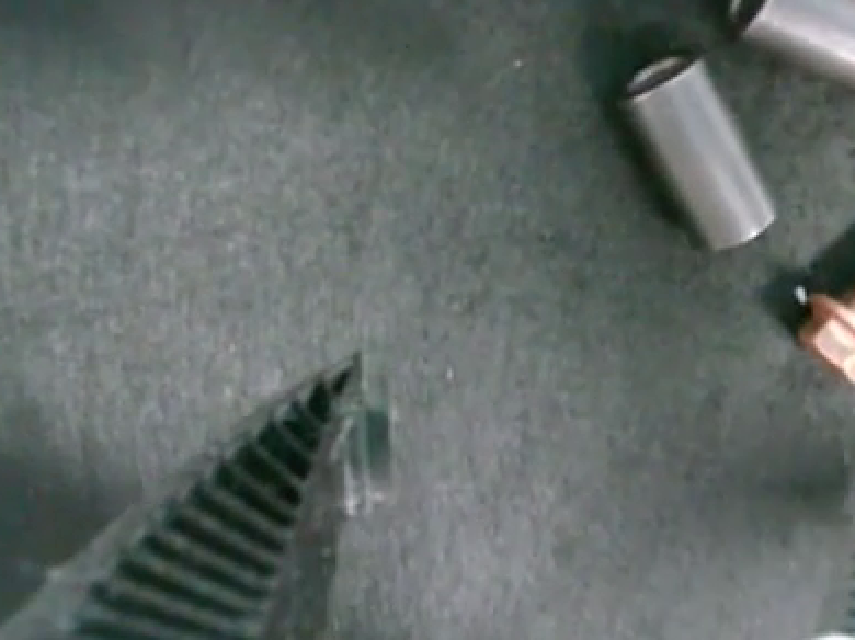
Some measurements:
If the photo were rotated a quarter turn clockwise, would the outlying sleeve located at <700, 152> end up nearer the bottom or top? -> Bottom
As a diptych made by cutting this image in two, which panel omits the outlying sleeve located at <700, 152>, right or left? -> Left
